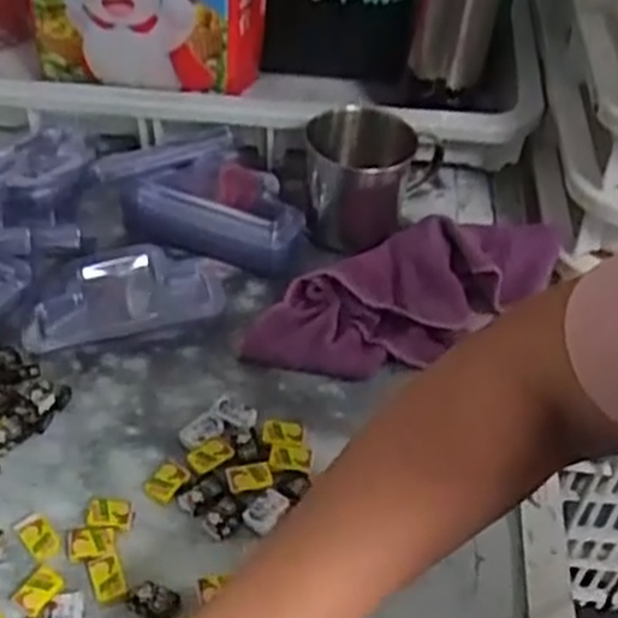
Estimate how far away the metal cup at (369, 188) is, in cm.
67.3
